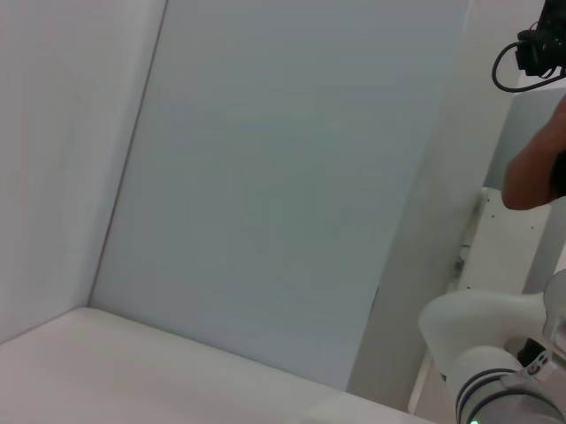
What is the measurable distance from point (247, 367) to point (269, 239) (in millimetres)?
173

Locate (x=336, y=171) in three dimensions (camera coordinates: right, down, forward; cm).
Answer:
(7.8, -5.6, 70.6)

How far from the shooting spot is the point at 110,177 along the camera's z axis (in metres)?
0.72

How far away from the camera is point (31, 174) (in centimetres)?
53.9

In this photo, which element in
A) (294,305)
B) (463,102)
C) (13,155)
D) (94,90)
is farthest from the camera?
(463,102)

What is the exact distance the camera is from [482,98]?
4.396 feet

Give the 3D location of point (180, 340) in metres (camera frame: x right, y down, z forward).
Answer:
(-0.133, 0.174, 0.745)

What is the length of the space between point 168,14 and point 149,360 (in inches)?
17.64

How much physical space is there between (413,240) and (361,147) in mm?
544

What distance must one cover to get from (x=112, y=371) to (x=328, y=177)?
352mm

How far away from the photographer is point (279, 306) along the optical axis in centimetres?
73.0

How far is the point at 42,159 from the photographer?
0.55m

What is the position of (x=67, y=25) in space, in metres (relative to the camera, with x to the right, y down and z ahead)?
(-0.201, -0.183, 0.524)

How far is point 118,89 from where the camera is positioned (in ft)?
2.21

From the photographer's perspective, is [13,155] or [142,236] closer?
[13,155]

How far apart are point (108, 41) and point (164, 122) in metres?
0.14

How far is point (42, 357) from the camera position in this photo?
58.9 cm

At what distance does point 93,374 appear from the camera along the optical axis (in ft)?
1.93

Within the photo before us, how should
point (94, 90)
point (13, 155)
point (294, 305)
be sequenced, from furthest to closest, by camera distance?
1. point (294, 305)
2. point (94, 90)
3. point (13, 155)

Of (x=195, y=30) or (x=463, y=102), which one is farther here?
(x=463, y=102)

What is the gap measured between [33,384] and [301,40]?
1.655ft

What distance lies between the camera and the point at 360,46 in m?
0.69
